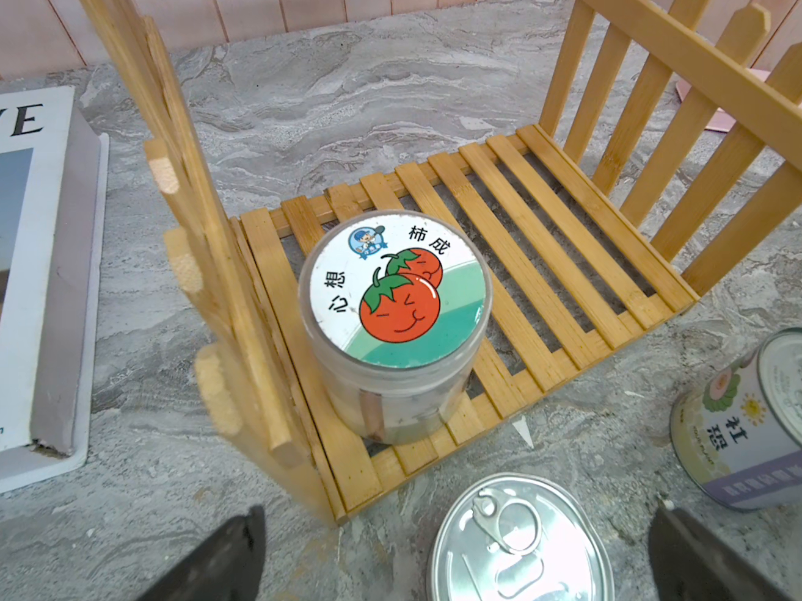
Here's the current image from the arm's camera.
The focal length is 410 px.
Seen from the gripper's frame, the fingertips reach the tomato jar at column 396, row 278 by moving 2.6 cm left, 1.4 cm up and 9.8 cm forward.
Compared with the fingertips, the purple-labelled can sits off to the side by 16.0 cm right.
Depth-wise, along the approach, the purple-labelled can lies in front of the fingers by 8.4 cm.
